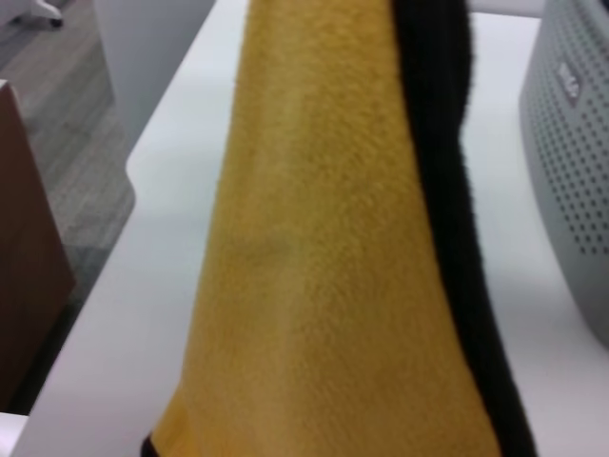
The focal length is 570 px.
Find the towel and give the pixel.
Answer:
(324,248)

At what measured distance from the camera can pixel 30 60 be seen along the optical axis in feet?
7.10

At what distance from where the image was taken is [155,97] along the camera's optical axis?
0.88 meters

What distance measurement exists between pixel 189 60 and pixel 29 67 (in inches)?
70.91

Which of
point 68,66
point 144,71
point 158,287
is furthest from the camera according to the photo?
point 68,66

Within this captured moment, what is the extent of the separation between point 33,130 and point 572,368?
1.86 meters

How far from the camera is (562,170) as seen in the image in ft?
1.35

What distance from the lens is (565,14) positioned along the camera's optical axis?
0.42m

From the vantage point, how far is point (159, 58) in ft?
2.73

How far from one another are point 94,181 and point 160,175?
1.31m

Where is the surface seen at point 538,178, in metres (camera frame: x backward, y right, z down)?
(-0.460, 0.180, -0.041)

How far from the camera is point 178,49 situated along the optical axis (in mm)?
816

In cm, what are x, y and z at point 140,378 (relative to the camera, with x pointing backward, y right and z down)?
(-33.9, -9.9, 8.7)

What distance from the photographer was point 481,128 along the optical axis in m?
0.56

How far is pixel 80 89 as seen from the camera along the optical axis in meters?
2.03

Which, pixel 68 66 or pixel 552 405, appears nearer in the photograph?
pixel 552 405

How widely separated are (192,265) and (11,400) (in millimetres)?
999

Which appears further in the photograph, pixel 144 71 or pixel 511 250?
pixel 144 71
